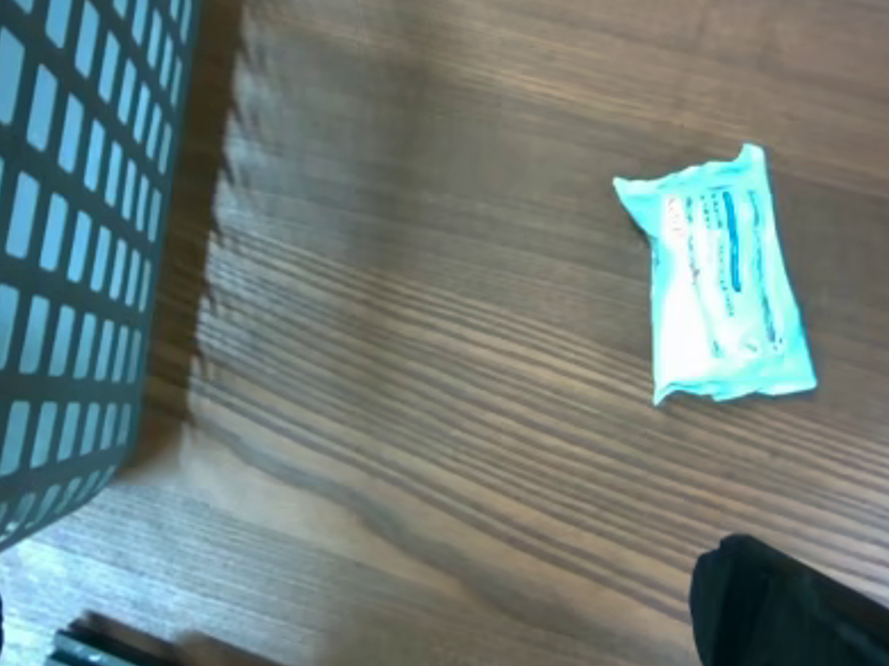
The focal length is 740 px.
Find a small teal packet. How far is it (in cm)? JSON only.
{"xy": [732, 354], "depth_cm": 35.4}
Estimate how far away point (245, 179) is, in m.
0.433
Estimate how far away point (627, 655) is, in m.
0.371
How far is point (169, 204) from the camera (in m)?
0.435
